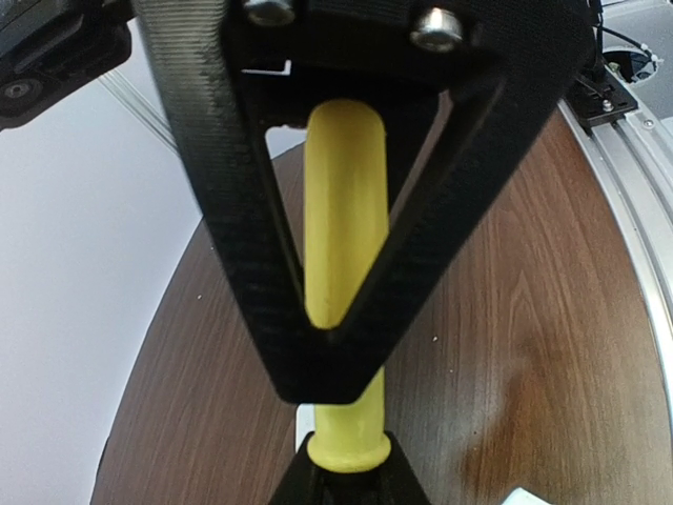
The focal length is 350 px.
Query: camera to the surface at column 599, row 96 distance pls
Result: 27.0 centimetres
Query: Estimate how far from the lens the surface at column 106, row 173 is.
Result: 59.9 centimetres
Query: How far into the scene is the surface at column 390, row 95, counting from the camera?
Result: 9.0 centimetres
